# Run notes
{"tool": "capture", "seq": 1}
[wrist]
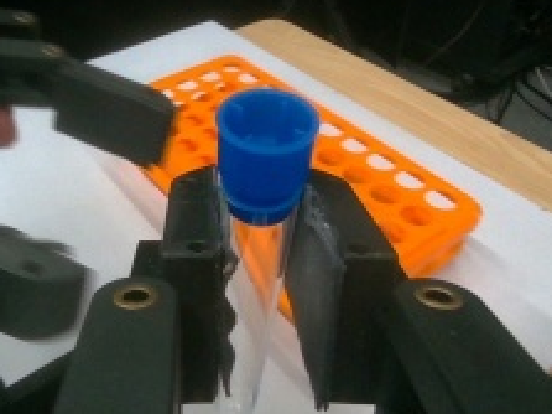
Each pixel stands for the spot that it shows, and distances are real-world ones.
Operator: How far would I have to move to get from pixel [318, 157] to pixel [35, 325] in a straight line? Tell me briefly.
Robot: Just about 0.263 metres.
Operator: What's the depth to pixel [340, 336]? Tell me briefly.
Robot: Its depth is about 0.078 metres.
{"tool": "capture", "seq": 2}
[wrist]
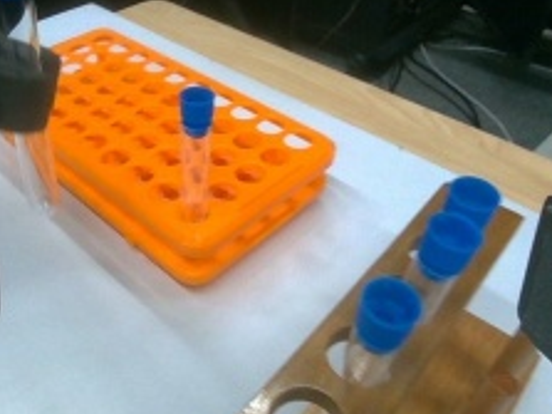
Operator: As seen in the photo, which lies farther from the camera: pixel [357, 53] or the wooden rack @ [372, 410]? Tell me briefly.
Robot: Pixel [357, 53], it's more distant.
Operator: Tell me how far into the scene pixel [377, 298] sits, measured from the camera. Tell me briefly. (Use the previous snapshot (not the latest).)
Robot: About 0.075 metres from the camera.
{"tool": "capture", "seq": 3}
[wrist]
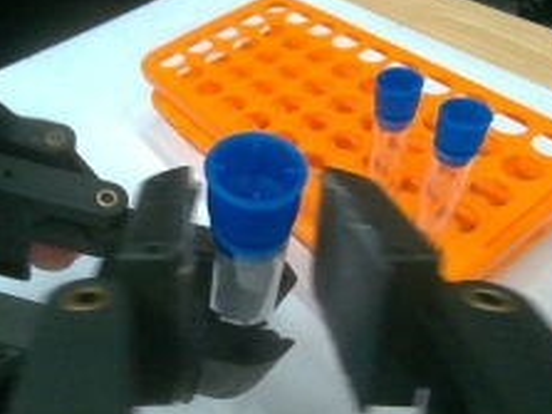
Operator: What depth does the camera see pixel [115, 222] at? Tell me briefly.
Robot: 0.126 metres from the camera.
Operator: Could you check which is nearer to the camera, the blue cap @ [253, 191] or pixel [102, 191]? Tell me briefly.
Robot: I'd say the blue cap @ [253, 191].
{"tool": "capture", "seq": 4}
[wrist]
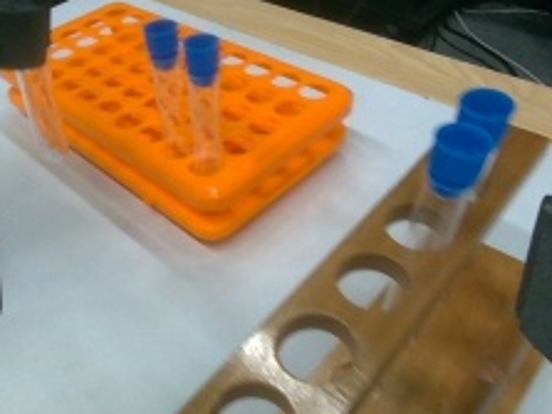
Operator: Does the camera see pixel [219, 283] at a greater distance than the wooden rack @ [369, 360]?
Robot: yes
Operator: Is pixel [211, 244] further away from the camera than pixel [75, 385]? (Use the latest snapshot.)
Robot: yes
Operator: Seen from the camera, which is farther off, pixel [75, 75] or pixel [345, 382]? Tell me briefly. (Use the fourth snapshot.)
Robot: Pixel [75, 75], by depth.
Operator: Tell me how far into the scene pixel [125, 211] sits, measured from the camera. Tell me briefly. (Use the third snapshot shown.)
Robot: 0.127 metres or so.
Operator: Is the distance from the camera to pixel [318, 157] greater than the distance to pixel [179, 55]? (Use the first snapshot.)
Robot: no
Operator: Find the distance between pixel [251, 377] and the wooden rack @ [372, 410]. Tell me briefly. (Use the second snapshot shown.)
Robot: It comes to 0.108 metres.
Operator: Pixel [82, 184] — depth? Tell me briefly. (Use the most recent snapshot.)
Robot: 0.342 metres from the camera.
